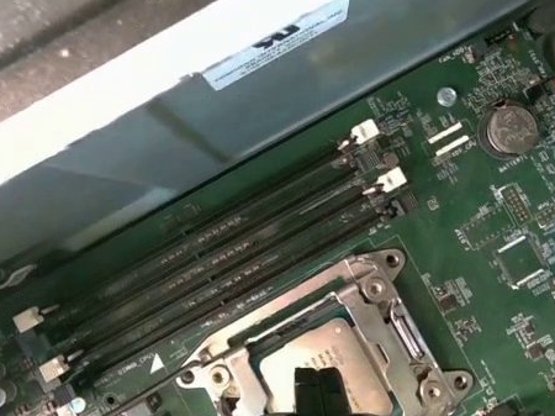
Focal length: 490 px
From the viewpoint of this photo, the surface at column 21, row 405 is 20 centimetres away.
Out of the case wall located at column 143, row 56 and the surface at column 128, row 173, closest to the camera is the case wall located at column 143, row 56.
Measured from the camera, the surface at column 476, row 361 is 20 centimetres away.
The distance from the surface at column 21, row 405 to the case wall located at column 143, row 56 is 20 centimetres.
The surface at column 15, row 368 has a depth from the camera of 20 centimetres.
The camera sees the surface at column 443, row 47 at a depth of 20 centimetres.
